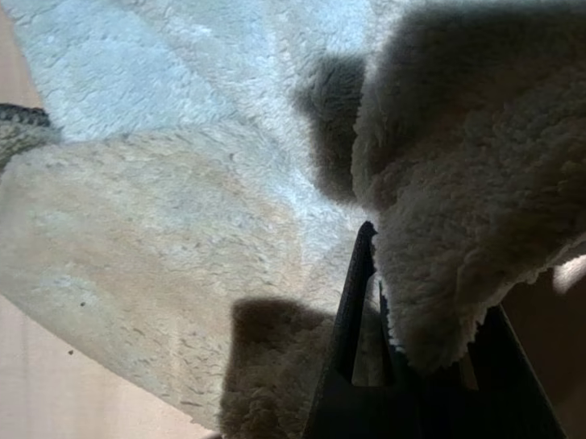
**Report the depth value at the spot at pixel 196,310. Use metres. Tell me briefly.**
The range from the camera to the spot at pixel 196,310 is 0.163m.

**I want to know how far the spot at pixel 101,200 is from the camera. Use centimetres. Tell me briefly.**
Looking through the camera, the spot at pixel 101,200 is about 16.2cm away.

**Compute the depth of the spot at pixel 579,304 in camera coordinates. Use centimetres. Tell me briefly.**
The range from the camera to the spot at pixel 579,304 is 14.2cm.

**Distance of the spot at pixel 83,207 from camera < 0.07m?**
no

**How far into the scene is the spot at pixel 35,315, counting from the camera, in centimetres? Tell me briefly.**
From the lens, the spot at pixel 35,315 is about 17.5cm away.

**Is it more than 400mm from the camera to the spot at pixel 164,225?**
no

